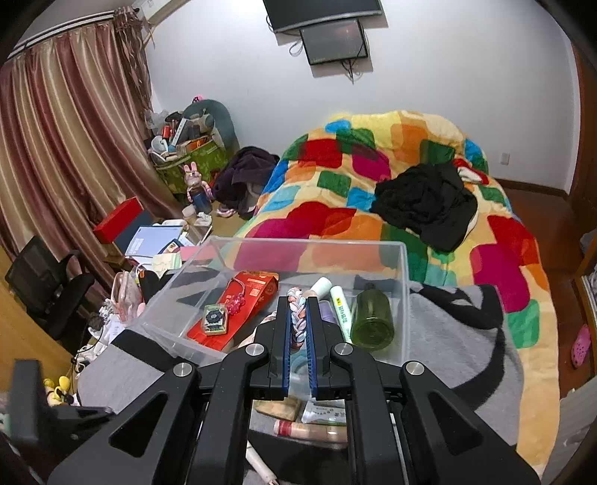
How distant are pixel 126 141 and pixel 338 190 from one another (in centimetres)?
174.0

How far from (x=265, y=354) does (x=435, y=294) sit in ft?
0.76

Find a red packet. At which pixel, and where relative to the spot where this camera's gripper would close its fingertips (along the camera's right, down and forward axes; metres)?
[249,303], offset (-0.052, 0.029, 0.132)

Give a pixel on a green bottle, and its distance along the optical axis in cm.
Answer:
[371,321], 18.3 cm

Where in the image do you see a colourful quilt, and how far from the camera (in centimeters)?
(372,165), 70.3 centimeters

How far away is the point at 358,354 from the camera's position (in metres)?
0.07

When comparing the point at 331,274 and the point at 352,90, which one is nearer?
the point at 331,274

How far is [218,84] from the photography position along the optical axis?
1439 mm

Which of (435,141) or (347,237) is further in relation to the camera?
(435,141)

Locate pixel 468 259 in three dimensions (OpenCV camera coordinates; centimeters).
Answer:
(38.1, 2.4, 39.5)

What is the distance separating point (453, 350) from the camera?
0.18 metres

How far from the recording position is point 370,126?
0.71 metres

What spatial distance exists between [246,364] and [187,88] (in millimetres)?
2211

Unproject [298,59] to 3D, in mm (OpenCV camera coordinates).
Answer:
(37, -1295, 1189)

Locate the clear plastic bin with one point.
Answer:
(401,276)

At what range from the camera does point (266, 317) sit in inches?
10.59

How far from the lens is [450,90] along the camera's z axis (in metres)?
0.99

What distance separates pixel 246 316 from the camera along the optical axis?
247 mm

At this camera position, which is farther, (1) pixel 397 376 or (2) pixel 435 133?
(2) pixel 435 133

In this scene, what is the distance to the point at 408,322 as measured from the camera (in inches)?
5.97

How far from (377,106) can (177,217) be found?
5.800 ft
